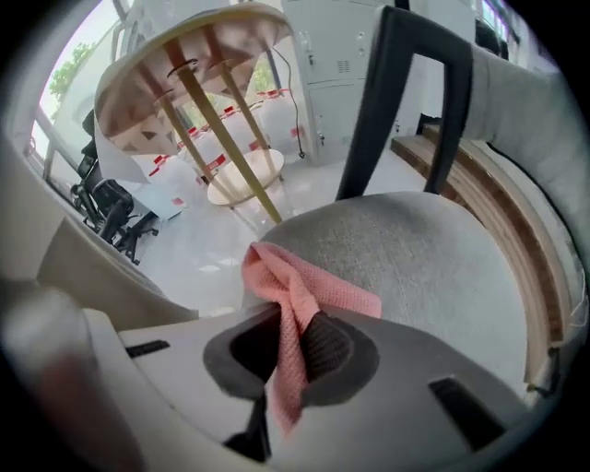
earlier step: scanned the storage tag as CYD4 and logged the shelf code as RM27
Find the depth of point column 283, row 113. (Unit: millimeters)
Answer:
Approximately 725 mm
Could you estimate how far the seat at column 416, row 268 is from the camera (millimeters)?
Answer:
Approximately 99 mm
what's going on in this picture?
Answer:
a gripper is holding a pink cloth over a grey chair seat, with a round wooden table and lockers in the background of a bright room.
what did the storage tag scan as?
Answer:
CYD4
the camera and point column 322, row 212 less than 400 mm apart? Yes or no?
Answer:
Yes
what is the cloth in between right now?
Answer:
the gripper's jaws
